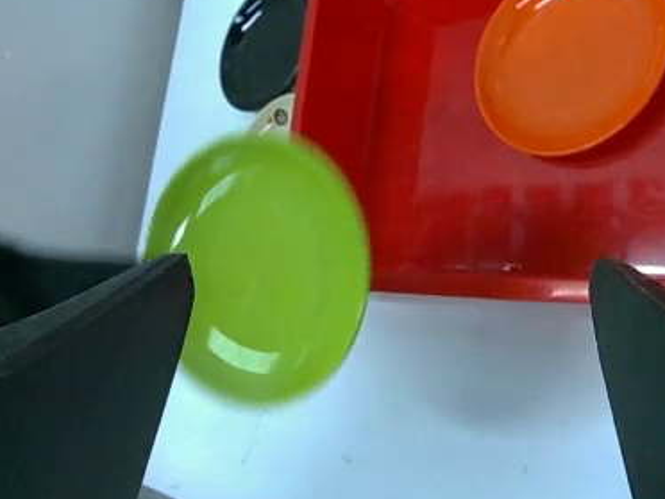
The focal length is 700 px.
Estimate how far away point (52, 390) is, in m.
0.09
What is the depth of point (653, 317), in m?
0.11
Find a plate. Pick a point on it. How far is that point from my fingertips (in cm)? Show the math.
Where the fingertips would meet: pixel (386, 273), depth ≈ 14.9 cm
Plate: pixel (261, 213), depth ≈ 38.4 cm
Forward = object depth - fingertip depth = 38.4 - 14.9 = 23.5 cm
Right of the fingertips ≈ -7.7 cm
Down from the fingertips ≈ -0.2 cm
Total distance = √(forward² + right² + down²) = √(23.5² + (-7.7)² + (-0.2)²) = 24.7 cm
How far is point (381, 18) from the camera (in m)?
0.64
